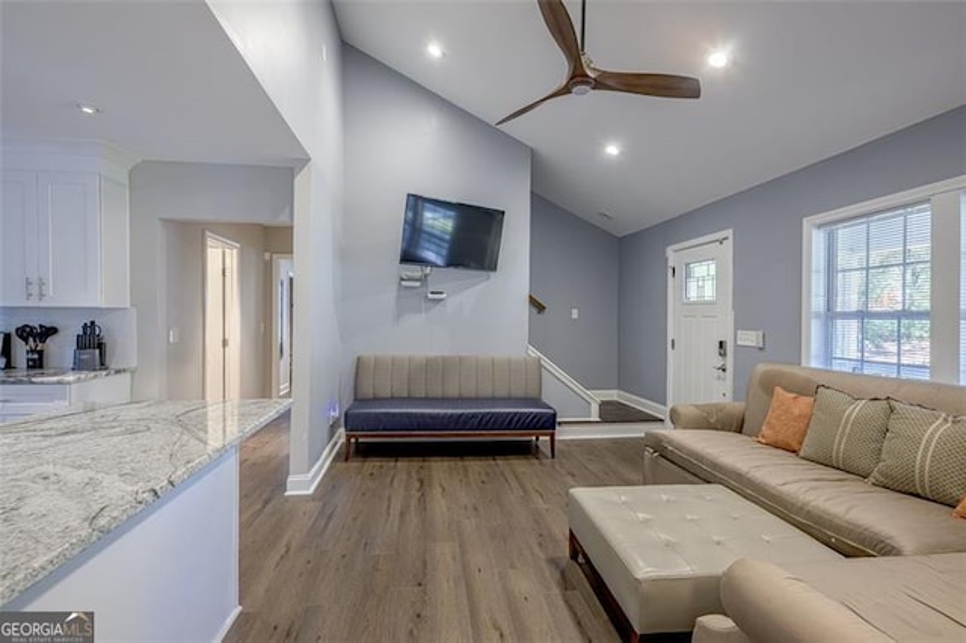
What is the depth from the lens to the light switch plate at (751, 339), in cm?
396.1
